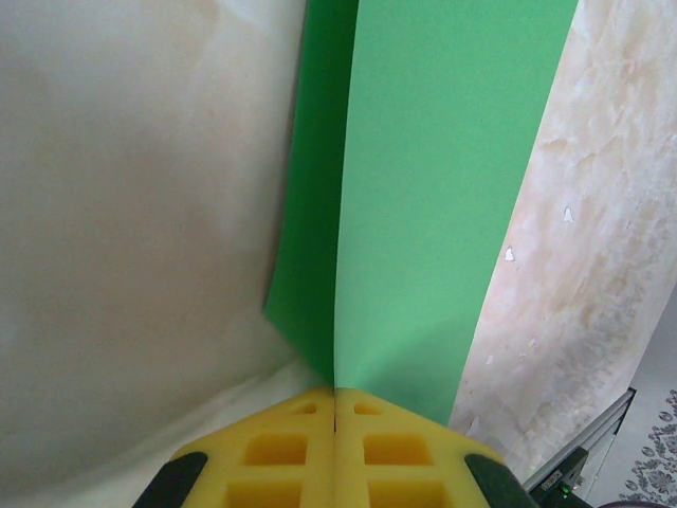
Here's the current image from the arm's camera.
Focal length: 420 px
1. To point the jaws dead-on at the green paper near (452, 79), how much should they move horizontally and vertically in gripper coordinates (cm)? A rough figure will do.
Right 3 cm, up 7 cm
